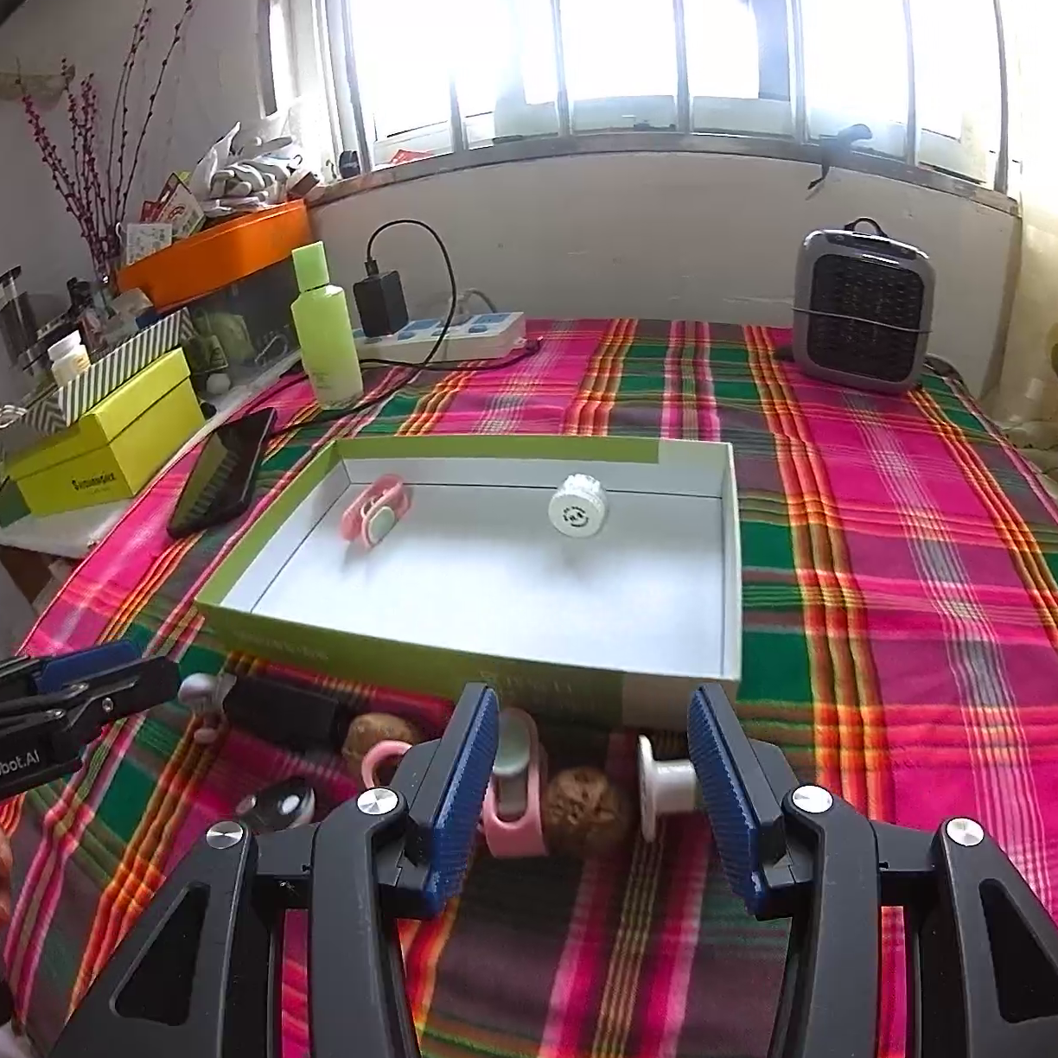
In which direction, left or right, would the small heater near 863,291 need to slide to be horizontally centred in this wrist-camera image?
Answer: Left
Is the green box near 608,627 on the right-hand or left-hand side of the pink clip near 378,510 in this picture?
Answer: Right
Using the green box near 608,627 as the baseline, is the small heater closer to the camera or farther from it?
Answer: Farther
